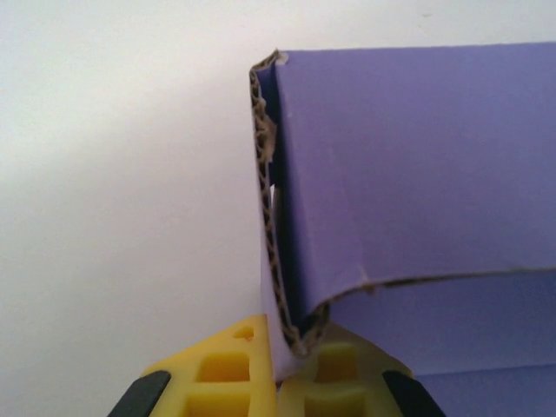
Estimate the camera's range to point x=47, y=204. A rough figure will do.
approx. 0.15 meters
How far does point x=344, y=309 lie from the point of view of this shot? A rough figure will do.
approx. 0.13 meters
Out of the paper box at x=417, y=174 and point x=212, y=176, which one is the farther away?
point x=212, y=176
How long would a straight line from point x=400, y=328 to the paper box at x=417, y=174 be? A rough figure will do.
approx. 0.09 meters
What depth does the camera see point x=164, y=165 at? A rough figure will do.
approx. 0.17 meters
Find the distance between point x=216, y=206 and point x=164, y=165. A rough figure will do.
approx. 0.03 meters
